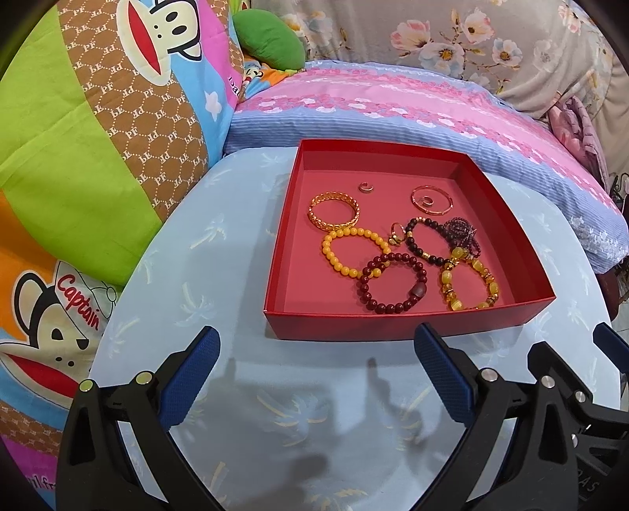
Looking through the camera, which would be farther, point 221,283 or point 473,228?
point 473,228

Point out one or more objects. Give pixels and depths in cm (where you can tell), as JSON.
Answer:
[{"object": "thin rose-gold bangle", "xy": [431, 199]}, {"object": "black bead bracelet", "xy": [427, 240]}, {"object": "dark red bead bracelet", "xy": [391, 287]}, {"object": "shallow red box", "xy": [393, 324], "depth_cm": 14.6}, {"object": "gold bangle", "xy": [334, 210]}, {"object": "yellow bead bracelet", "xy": [354, 252]}]

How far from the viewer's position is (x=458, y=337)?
0.170 meters

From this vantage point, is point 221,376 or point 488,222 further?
point 488,222

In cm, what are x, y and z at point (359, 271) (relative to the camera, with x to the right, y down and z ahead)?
(3.9, 1.5, 21.2)

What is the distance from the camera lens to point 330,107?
417mm

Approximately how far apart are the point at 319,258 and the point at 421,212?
0.464 feet

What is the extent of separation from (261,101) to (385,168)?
1.179ft

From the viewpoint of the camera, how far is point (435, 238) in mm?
241

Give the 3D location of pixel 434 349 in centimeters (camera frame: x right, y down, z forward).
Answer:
(4.7, 3.7, 8.2)

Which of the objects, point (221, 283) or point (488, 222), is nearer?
point (221, 283)

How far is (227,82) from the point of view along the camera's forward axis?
384mm

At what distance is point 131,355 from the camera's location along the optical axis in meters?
0.163

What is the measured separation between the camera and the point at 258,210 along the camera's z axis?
10.96 inches

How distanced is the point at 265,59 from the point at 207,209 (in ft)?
2.270

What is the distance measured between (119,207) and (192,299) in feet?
0.487

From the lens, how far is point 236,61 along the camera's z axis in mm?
435

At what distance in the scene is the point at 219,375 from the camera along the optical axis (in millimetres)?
161
